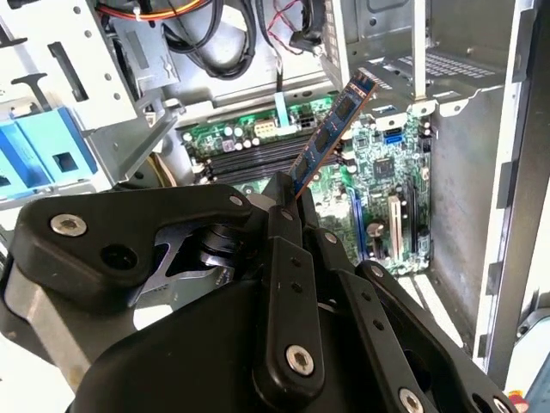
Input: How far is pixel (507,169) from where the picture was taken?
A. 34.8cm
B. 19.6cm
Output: B.
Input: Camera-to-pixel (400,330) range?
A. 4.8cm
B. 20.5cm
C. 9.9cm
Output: C.
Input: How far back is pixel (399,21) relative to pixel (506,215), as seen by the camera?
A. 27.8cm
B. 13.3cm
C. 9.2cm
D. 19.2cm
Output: C.
